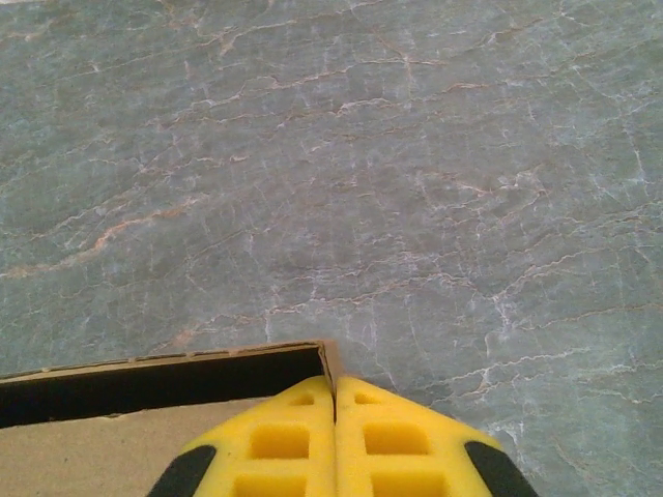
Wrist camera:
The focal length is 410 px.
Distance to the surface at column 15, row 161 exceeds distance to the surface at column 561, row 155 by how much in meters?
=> about 0.10 metres
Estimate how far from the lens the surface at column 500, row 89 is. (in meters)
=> about 0.30 metres
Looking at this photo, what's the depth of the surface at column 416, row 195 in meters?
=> about 0.28 metres
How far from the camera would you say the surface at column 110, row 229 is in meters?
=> about 0.32 metres
